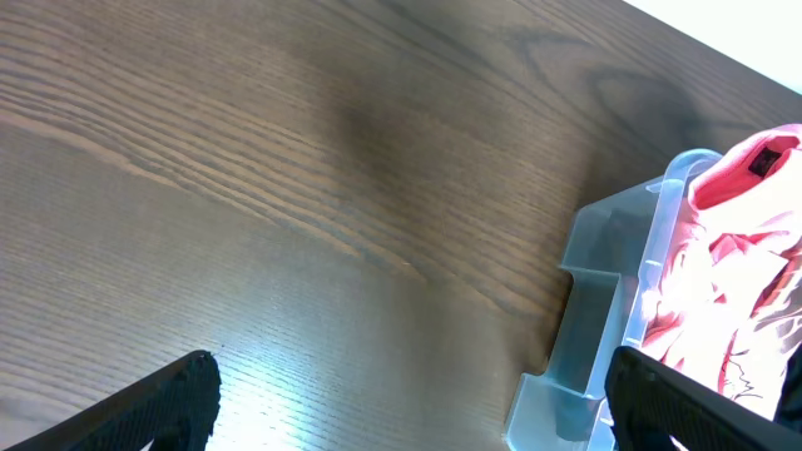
### How far sideways must you move the gripper to be aligned with the pink garment at (736,237)? Answer in mm. Leave out the unit. Use signs: + is left.
-207

### Distance of the container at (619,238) from the gripper fingertips? Answer in mm. Leave out the unit.
286

### camera to the pink garment at (736,237) distance pls
Answer in mm. Leave out the unit.
250

